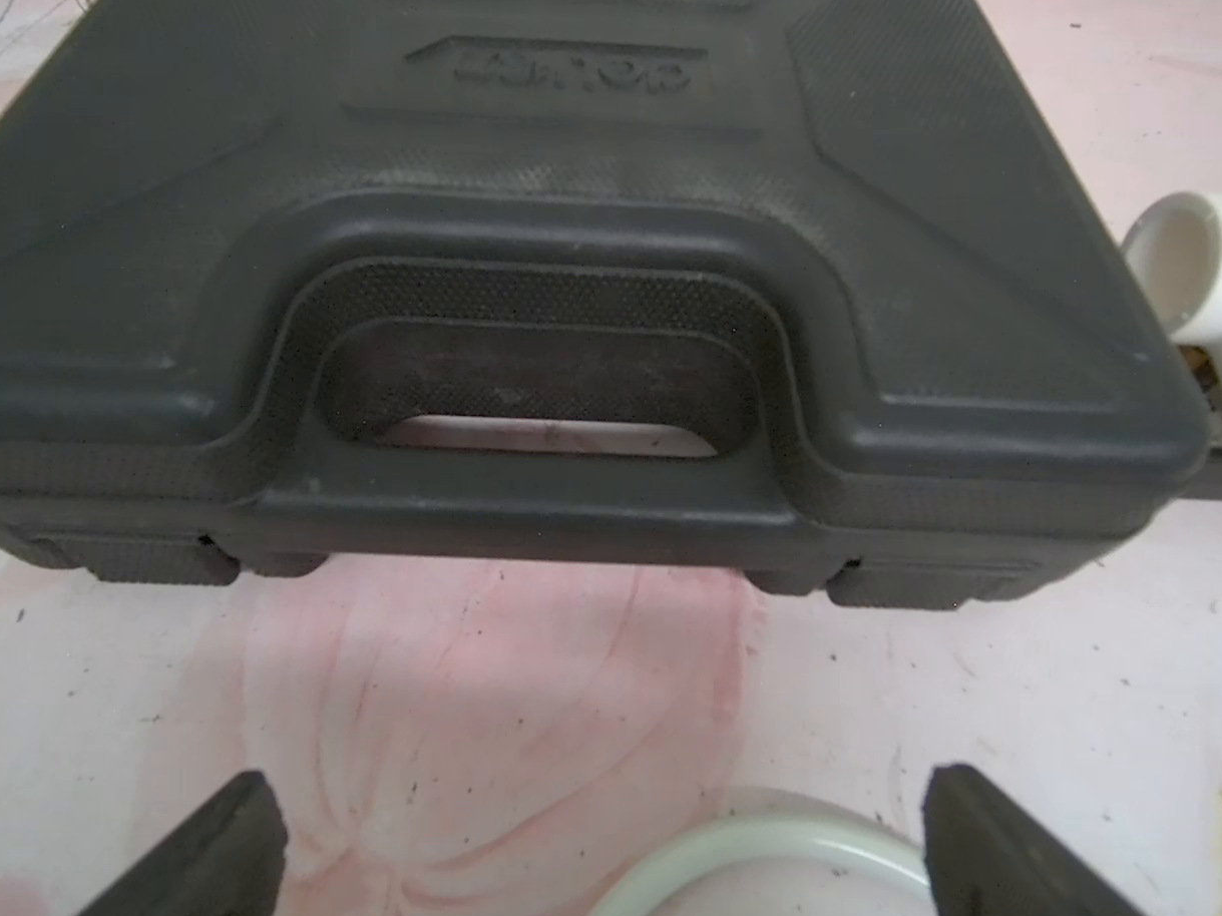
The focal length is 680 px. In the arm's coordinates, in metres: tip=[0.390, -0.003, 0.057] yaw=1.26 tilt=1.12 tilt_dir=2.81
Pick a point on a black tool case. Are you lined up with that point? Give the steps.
Black tool case: at (488, 181)
Spot straight below the gripper: (598, 849)
Gap right in the picture ≈ -0.021 m
Gap up in the picture ≈ 0.093 m
Picture right, in the arm's axes = (cos(yaw), sin(yaw)) = (cos(1.26), sin(1.26)) = (0.306, 0.952)
Picture up, in the arm's axes = (-sin(yaw), cos(yaw)) = (-0.952, 0.306)
Move = gap right × picture right + gap up × picture up = -0.021 × (0.306, 0.952) + 0.093 × (-0.952, 0.306) = (-0.095, 0.008) m
New position = tip + move = (0.390, -0.003) + (-0.095, 0.008) = (0.295, 0.005) m
Length of the move = √((-0.095)² + 0.008²) = 0.095 m
Lined up (within 0.02 m)? 0.095 ≥ 0.02, so no
